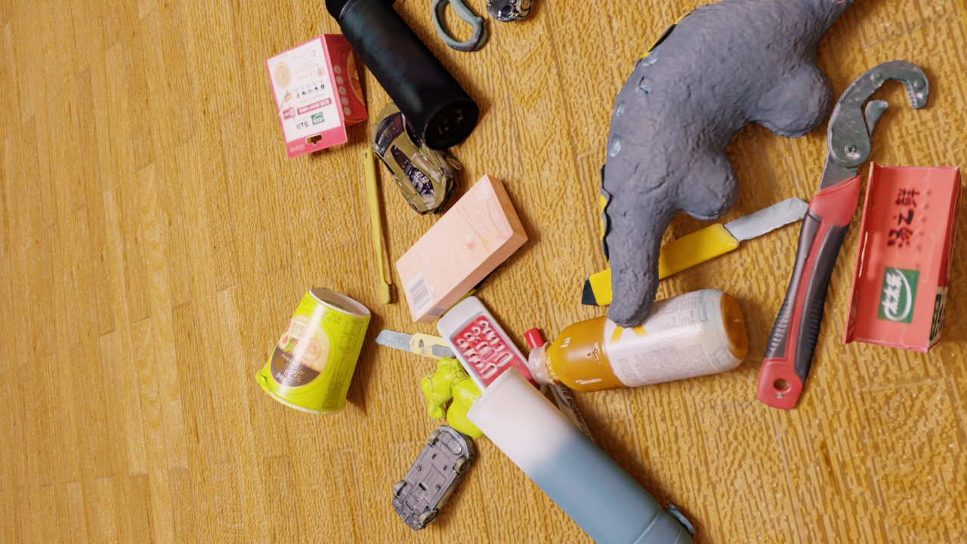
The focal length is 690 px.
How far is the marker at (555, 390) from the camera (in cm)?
66.6
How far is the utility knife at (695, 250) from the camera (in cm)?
59.5
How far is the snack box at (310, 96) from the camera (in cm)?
85.5
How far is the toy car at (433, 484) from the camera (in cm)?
75.1
